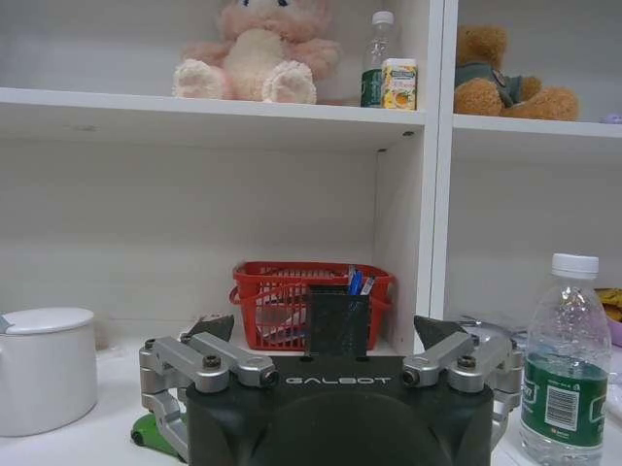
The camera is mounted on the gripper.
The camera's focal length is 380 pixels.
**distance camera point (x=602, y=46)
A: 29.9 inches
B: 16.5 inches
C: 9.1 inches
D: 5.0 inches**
A

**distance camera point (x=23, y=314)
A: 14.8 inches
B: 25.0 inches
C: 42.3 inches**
A

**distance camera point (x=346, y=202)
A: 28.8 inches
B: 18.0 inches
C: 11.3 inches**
A

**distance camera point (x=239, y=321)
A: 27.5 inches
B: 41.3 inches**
A

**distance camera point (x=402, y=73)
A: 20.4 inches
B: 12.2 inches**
A

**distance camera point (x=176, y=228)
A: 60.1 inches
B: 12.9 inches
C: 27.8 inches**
C

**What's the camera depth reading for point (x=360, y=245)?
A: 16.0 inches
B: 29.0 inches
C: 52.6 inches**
B

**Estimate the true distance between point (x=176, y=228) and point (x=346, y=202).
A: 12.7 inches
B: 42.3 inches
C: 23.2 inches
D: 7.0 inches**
A

